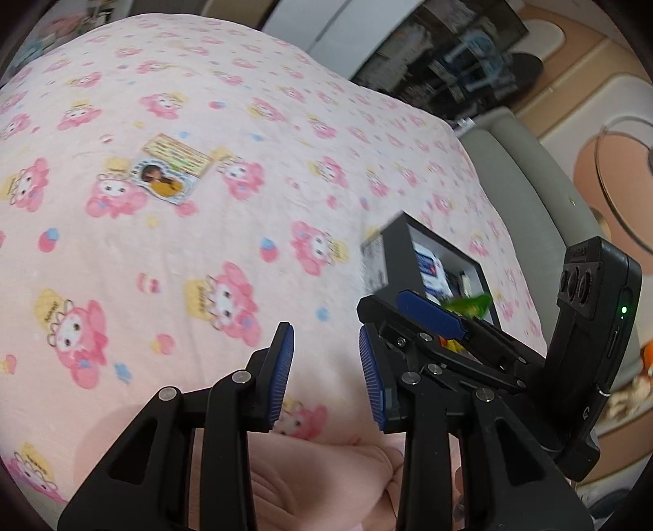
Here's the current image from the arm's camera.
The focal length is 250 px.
[INFO] point (211, 248) depth: 11.1 inches.
[INFO] point (171, 251) depth estimate: 9.7 inches.
[INFO] point (402, 80) z-depth: 59.9 inches.
[INFO] range to point (456, 213): 29.0 inches.
[INFO] camera-to-point (349, 402) distance: 11.8 inches.
